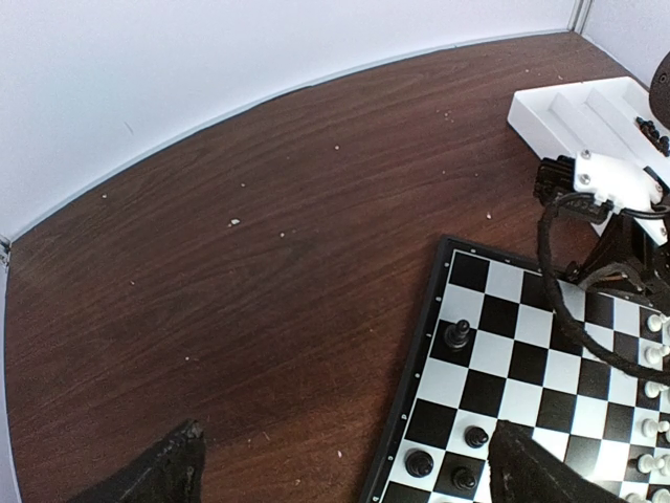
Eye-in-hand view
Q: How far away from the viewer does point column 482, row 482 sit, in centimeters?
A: 20.3 cm
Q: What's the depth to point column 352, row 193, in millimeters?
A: 348 mm
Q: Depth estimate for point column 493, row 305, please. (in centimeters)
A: 26.5 cm
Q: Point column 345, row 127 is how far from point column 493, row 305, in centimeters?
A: 26.2 cm
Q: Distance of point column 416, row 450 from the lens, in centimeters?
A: 22.0 cm
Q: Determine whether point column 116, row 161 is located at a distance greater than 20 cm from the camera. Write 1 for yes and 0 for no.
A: 1
